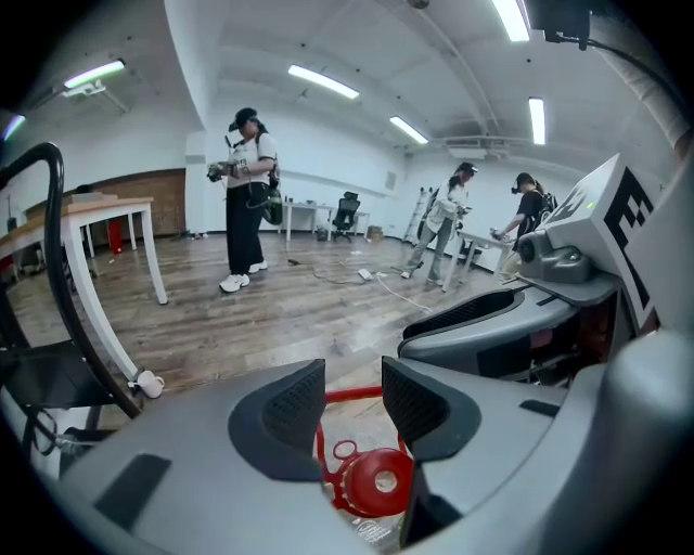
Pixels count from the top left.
Question: Point to a standing person. If something is missing from the image, reply n/a.
Answer: <248, 195>

Question: which of the point at <244, 320> and the point at <279, 245> does the camera see from farther away
Use a full sentence.
Answer: From the camera's viewpoint, the farther of the point at <244, 320> and the point at <279, 245> is the point at <279, 245>.

